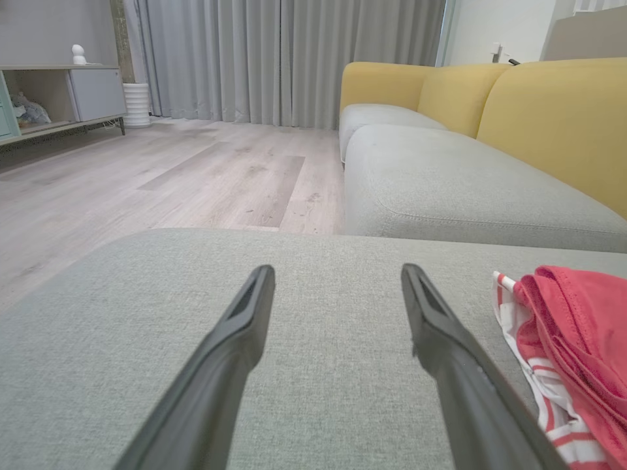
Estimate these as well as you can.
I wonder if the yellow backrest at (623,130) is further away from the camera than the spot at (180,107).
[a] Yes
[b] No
[b] No
